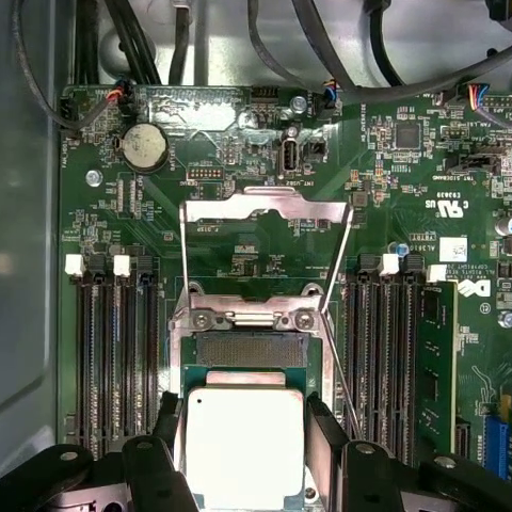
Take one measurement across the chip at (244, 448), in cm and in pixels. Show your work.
True size ≈ 4.0 cm
Endpoints: (186, 448), (303, 448)
Size in the image = 303 - 186 = 117 px
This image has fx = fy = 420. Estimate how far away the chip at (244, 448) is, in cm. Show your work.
Depth = focal length · true size / size in the image = 420 · 4.0 / 117 = 14.4 cm
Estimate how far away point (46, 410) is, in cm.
18.9
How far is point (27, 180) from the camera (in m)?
0.169
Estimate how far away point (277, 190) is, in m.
0.145
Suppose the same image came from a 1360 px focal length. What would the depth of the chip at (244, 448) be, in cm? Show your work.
Depth = focal length · true size / size in the image = 1360 · 4.0 / 117 = 46.5 cm
